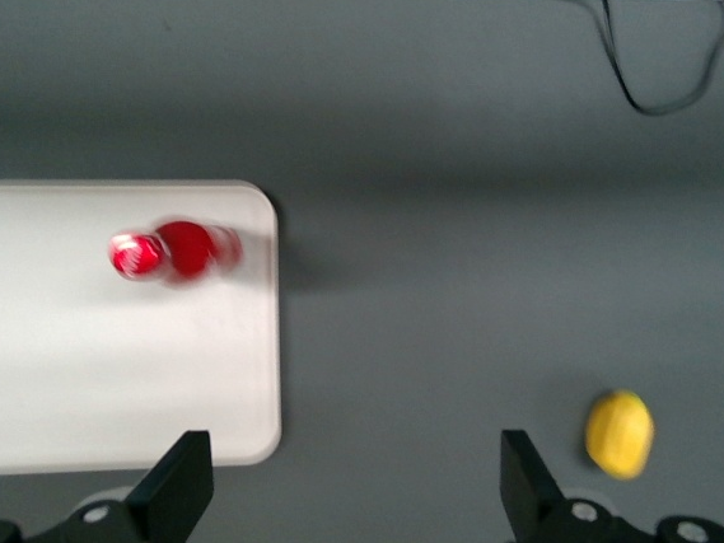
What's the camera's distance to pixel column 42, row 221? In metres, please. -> 0.460 metres
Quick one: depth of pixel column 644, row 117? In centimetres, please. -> 48.6 centimetres
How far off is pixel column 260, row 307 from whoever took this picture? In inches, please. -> 18.6 inches
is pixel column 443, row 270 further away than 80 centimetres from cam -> no
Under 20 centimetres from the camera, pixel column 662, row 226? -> no
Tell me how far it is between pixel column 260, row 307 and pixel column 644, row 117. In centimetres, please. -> 43.0 centimetres
